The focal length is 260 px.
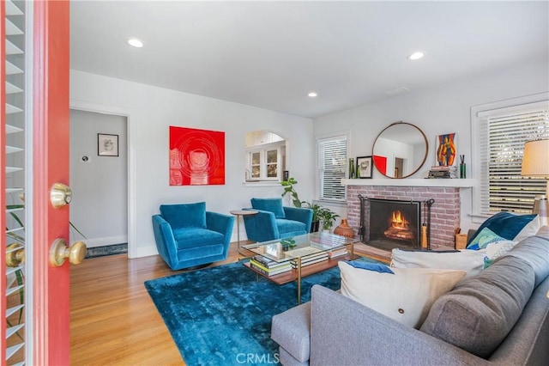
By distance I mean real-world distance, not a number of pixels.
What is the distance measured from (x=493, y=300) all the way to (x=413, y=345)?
0.89 feet

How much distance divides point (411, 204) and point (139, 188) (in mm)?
3971

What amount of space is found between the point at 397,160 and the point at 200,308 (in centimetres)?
360

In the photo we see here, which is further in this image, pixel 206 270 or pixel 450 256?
pixel 206 270

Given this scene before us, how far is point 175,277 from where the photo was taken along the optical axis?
2.85 metres

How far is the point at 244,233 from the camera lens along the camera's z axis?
4.62m

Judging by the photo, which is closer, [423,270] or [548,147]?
[423,270]

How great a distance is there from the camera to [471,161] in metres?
3.38

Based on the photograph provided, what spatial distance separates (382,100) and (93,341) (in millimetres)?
4660

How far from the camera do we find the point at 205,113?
13.6 feet

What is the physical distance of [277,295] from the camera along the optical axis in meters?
2.40

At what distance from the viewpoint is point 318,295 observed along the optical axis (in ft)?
3.56

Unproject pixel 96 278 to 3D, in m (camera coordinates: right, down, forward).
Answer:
(-1.97, 1.06, 2.83)

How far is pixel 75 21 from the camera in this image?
2150 millimetres

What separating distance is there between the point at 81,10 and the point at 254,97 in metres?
2.46

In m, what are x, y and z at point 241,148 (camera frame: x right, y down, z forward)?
(-0.59, -0.62, 4.55)

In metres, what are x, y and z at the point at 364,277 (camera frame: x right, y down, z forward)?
(0.36, 0.38, 1.02)

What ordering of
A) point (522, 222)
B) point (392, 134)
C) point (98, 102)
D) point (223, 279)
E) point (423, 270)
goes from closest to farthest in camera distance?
point (423, 270) < point (522, 222) < point (223, 279) < point (98, 102) < point (392, 134)

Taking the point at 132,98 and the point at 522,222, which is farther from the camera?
the point at 132,98

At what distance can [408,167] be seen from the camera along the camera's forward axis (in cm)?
401

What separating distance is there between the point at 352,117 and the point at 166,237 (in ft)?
12.4

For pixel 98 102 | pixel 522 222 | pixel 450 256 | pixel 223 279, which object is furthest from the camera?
pixel 98 102

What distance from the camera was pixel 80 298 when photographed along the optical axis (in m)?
2.36
